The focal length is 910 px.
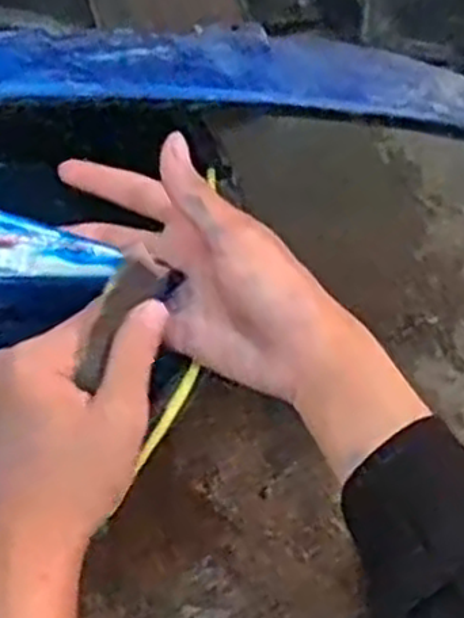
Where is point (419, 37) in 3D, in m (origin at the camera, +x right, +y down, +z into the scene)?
(0.178, -0.257, 0.882)

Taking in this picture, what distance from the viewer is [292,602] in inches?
26.99

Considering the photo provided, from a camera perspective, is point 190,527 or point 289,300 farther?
point 190,527

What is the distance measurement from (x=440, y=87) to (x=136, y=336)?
10.28 inches

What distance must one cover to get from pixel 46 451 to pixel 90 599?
316 mm

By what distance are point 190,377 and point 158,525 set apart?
0.842 ft

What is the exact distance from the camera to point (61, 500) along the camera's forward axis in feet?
1.282

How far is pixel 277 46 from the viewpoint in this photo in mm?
558

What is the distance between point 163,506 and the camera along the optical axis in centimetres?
70.3

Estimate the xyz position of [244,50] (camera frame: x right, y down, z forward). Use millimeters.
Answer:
(7, -153, 548)

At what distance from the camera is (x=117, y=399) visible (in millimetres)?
421

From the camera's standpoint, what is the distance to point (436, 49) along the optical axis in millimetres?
885

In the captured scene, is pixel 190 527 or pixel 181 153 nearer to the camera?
pixel 181 153

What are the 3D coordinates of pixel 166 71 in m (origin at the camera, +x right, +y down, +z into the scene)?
(-0.036, -0.130, 0.504)

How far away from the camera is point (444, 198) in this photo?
0.838 m

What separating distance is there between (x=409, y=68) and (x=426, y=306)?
277 mm

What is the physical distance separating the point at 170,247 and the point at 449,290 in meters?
0.390

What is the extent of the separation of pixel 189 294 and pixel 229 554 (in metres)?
0.299

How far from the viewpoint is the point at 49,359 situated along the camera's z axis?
411 millimetres

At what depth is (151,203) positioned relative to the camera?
49.0 centimetres

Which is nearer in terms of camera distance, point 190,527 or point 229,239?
point 229,239
